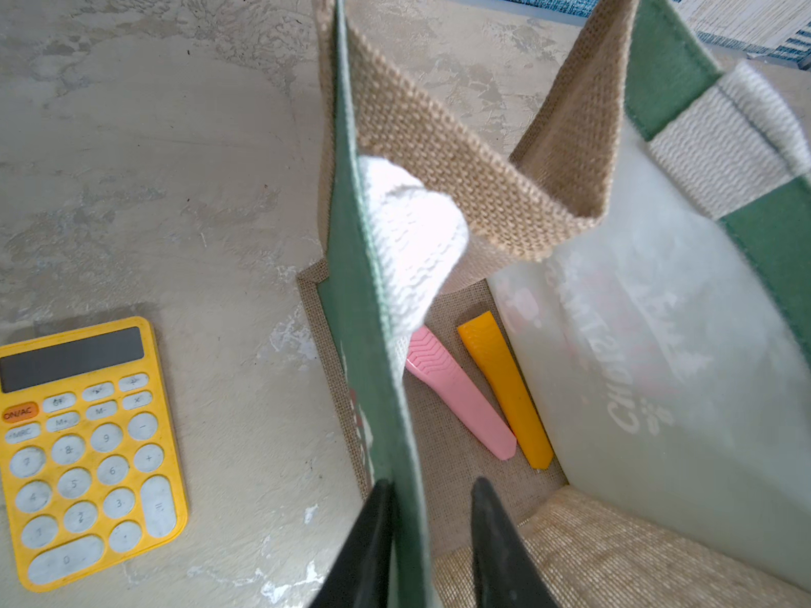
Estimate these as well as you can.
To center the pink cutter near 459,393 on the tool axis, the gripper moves 2.0 centimetres to the right and 10.9 centimetres down.
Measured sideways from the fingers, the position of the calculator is 21.6 centimetres to the left.
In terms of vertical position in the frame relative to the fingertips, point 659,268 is further up.
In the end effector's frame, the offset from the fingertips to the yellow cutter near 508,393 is 6.5 centimetres to the right, 12.2 centimetres down and 17.6 centimetres forward.
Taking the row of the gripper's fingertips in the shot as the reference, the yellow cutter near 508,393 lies above it.
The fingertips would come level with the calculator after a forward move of 8.8 centimetres.
